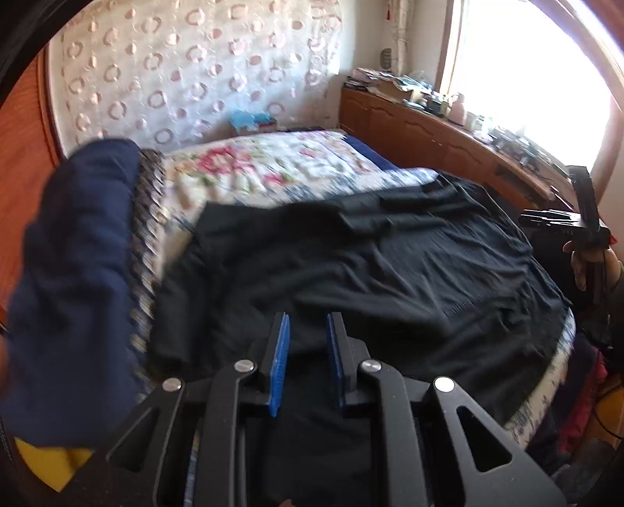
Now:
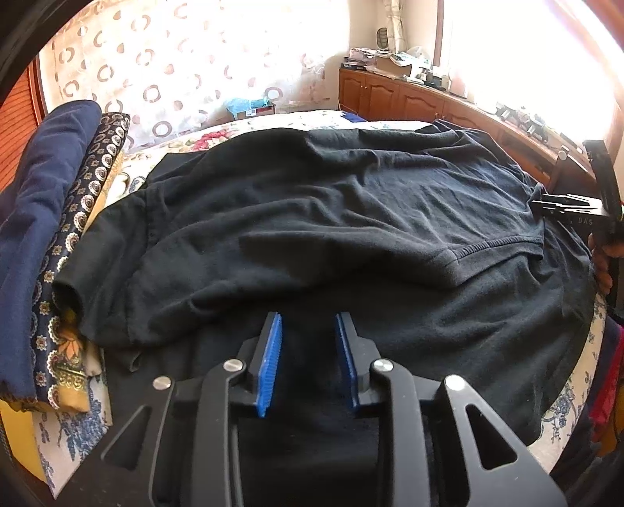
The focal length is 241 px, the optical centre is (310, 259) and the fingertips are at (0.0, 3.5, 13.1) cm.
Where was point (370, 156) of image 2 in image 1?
[387, 224]
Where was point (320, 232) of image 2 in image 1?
[353, 299]
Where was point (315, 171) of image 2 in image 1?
[345, 239]
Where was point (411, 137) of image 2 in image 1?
[419, 199]
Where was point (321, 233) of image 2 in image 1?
[354, 299]
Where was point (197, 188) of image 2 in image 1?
[250, 251]
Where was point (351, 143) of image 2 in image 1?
[372, 210]
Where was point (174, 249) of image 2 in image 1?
[243, 313]
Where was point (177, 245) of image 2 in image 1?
[245, 309]
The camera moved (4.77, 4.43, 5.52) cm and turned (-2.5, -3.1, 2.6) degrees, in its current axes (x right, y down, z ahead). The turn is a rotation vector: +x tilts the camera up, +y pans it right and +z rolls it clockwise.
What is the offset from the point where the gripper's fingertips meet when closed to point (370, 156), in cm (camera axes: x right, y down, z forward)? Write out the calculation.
In image 1: (387, 224)
Lens distortion: too large to triangulate
Estimated depth ≈ 22.4 cm
Right of the camera ≈ 6.2 cm
Down from the camera ≈ -10.6 cm
Offset = (right, down, depth) - fingertips = (6.2, -10.6, 22.4) - (0.0, 3.5, 13.1) = (6.2, -14.1, 9.3) cm
Between the fingers? no
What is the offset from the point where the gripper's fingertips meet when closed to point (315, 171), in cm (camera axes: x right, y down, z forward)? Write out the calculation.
In image 1: (345, 239)
Lens distortion: too large to triangulate
Estimated depth ≈ 20.6 cm
Right of the camera ≈ 0.5 cm
Down from the camera ≈ -8.0 cm
Offset = (right, down, depth) - fingertips = (0.5, -8.0, 20.6) - (0.0, 3.5, 13.1) = (0.5, -11.5, 7.5) cm
Between the fingers? no
